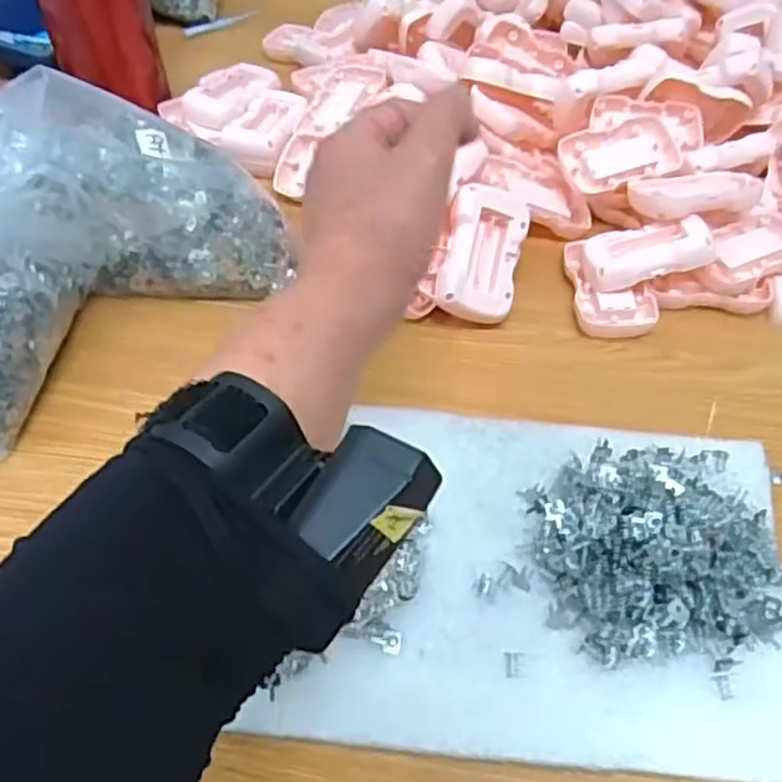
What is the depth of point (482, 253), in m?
0.477
